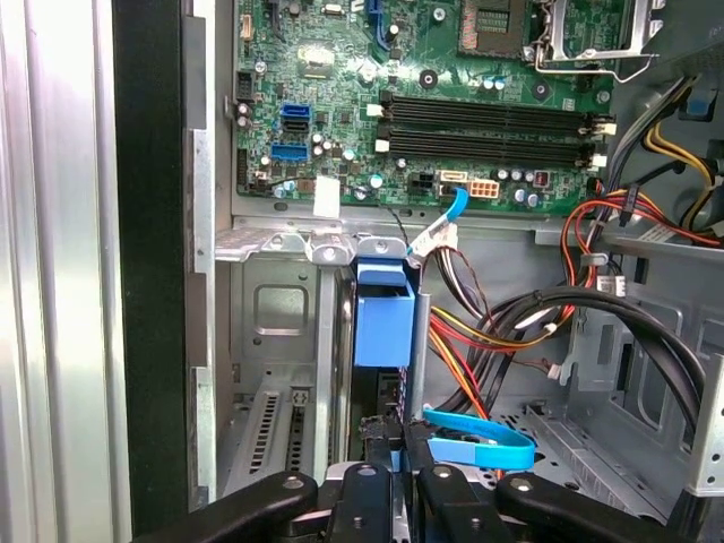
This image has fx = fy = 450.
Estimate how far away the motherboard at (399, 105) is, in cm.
29.8
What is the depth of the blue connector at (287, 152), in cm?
28.4
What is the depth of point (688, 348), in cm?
21.6
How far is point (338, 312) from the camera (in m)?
0.176
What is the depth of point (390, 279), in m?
0.159
